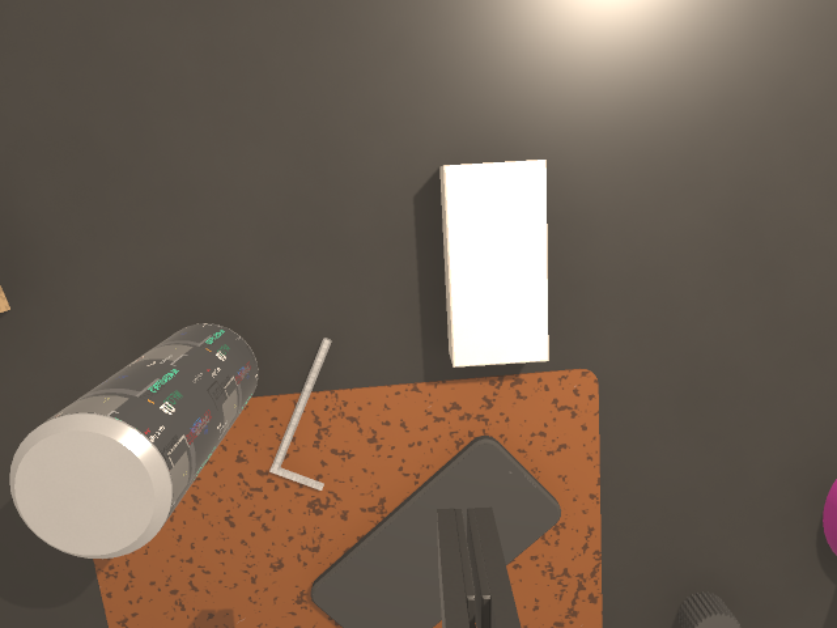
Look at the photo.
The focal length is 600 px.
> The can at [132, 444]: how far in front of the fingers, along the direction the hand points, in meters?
0.052 m
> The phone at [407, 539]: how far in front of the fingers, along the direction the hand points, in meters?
0.178 m
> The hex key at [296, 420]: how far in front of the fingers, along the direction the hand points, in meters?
0.181 m
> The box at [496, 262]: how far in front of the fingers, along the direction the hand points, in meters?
0.159 m
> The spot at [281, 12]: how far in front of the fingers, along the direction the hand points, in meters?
0.186 m
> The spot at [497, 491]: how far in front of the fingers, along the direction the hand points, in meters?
0.179 m
